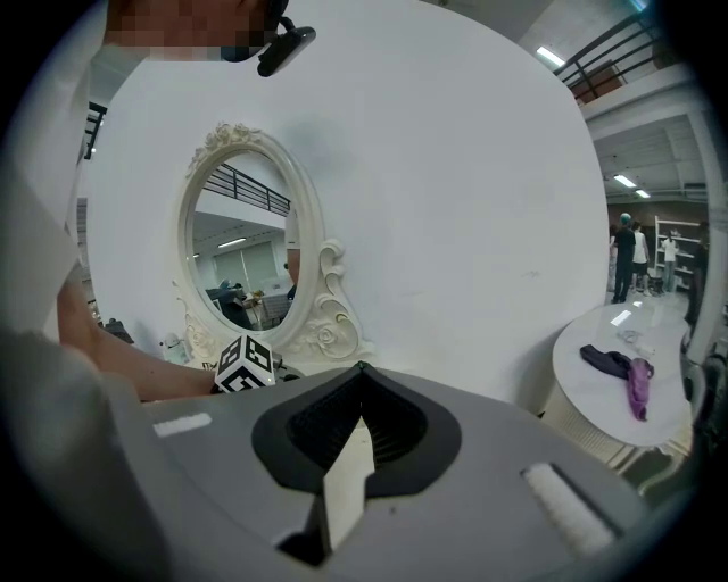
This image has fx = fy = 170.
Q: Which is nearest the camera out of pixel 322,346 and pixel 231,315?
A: Pixel 322,346.
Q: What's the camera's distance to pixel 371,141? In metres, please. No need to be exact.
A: 0.37 metres.
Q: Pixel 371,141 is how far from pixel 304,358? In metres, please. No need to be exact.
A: 0.63 metres.
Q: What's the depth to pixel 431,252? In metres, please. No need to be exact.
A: 0.44 metres.
